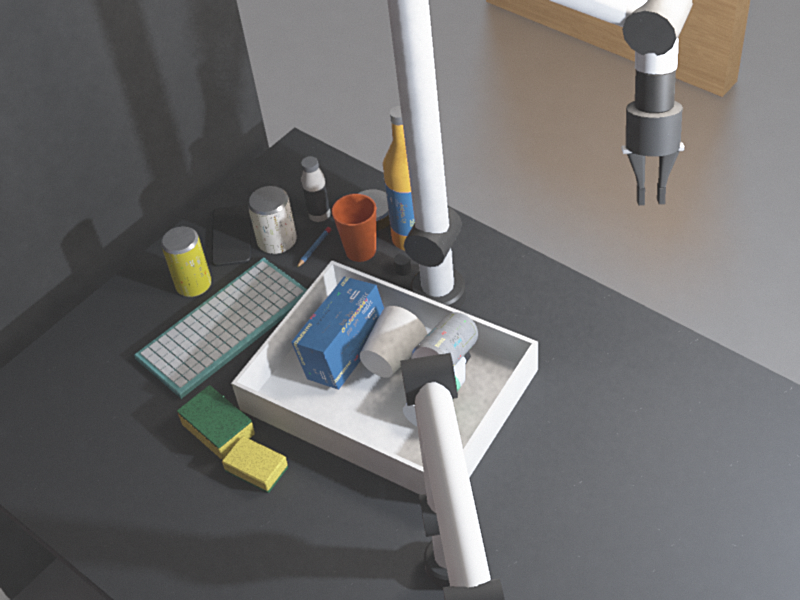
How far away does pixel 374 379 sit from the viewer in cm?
202.0

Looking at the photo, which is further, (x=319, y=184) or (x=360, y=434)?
(x=319, y=184)

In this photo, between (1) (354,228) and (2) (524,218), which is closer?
(1) (354,228)

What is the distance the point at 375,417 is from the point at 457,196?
4.704ft

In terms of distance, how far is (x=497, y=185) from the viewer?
3.321m

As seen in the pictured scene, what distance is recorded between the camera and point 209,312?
2130mm

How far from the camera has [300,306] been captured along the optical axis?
2051mm

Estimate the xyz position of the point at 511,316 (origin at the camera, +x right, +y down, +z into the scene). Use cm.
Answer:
(19.3, 2.9, 208.8)

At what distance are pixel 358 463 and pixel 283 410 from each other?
146 millimetres

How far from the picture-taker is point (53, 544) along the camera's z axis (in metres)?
1.867

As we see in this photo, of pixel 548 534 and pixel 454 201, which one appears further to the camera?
pixel 454 201

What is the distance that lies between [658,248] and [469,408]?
4.328ft

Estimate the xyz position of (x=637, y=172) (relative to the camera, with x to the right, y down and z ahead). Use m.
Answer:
(0.339, -0.182, 1.718)

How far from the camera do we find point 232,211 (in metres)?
2.304

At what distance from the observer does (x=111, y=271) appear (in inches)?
94.05

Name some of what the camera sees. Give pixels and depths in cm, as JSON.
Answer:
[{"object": "can", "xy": [449, 338], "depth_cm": 189.8}, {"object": "bottle", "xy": [314, 190], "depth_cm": 221.6}]

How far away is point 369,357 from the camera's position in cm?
198.0

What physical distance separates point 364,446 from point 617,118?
1.896 m
